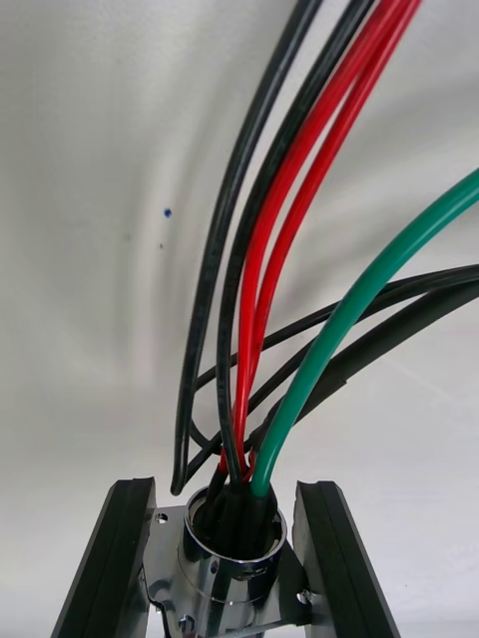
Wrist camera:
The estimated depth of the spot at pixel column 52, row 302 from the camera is 13 centimetres.
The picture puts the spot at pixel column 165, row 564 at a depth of 9 centimetres.
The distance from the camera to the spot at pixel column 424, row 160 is 10 centimetres.
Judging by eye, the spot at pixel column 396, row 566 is 24 centimetres from the camera.
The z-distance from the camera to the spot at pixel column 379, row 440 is 16 centimetres.
